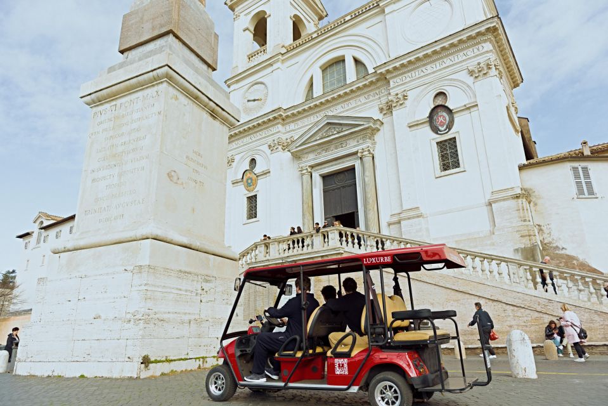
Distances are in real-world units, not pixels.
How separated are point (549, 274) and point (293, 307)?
9.15 meters

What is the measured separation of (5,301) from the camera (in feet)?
110

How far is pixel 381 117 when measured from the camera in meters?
20.6

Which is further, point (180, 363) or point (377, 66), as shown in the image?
point (377, 66)

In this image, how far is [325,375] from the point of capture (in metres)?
4.98

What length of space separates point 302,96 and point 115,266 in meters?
19.1

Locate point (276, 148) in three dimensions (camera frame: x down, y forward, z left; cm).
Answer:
(-308, 2355, 155)

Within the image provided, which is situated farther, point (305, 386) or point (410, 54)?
point (410, 54)

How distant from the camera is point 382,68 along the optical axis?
20.3 m

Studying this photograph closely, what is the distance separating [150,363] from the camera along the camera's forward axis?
6.32 metres

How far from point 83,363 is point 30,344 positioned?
139 centimetres

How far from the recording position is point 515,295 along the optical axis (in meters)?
11.1

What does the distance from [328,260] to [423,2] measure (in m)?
19.8

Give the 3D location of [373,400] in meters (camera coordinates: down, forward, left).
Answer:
(2.06, 4.31, -0.72)

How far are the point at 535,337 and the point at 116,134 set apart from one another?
11.0 metres

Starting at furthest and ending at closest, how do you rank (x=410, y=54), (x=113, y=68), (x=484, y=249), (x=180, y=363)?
(x=410, y=54)
(x=484, y=249)
(x=113, y=68)
(x=180, y=363)

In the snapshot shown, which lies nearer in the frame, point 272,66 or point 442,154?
point 442,154

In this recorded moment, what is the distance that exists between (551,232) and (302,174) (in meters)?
11.9

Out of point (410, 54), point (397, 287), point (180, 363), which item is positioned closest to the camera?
point (397, 287)

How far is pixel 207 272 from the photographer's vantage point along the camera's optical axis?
309 inches

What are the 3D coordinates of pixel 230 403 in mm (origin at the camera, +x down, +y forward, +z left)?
(2466, 5109, 907)

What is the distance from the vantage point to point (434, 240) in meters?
17.3

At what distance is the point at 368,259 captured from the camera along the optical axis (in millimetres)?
4801
